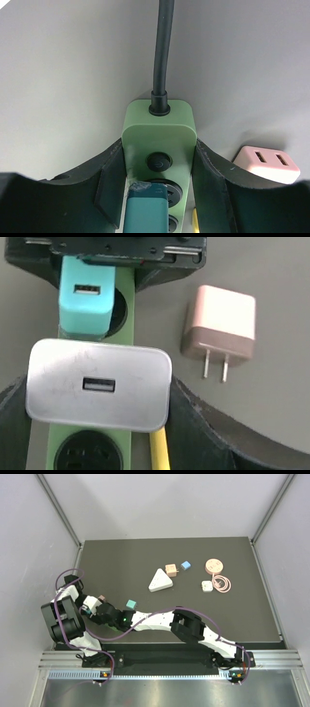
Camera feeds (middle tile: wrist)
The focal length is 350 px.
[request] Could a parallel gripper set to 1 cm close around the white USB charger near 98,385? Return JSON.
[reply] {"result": false}
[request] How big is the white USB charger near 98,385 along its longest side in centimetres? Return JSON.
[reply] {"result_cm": 5.2}
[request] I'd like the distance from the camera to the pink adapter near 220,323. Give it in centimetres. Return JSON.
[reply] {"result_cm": 22.0}
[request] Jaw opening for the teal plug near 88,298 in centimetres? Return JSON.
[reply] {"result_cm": 2.6}
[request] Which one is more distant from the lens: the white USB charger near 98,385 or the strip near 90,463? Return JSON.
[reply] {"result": "strip"}
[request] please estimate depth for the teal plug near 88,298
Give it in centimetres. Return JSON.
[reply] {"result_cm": 16.7}
